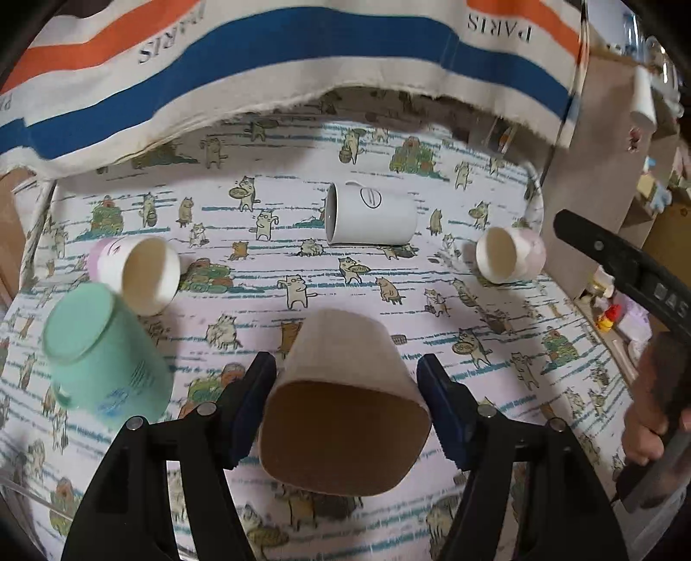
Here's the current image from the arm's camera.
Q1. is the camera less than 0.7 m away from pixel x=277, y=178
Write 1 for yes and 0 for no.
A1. 1

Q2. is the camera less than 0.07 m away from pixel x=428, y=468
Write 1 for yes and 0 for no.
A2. 0

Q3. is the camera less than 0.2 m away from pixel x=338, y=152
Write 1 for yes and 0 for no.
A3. 0

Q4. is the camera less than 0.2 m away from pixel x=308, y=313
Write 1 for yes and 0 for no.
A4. 0

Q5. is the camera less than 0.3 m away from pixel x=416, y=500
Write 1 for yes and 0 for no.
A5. 1

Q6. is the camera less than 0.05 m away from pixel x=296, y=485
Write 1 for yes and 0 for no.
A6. 0

